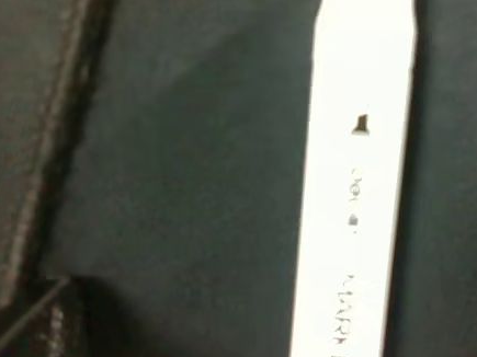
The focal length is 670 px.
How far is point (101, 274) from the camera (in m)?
0.122
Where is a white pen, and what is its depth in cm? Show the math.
Pixel: (362, 158)
Edge pixels: (306, 152), (403, 160)
Span in pixels = sqrt((403 - 306)**2 + (160 - 152)**2) = 97 px
Real span ~ 1.6 cm
Depth = focal length * real span / span in pixels = 670 * 1.6 / 97 = 11.1 cm
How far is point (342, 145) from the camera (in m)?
0.107
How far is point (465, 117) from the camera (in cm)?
12.1
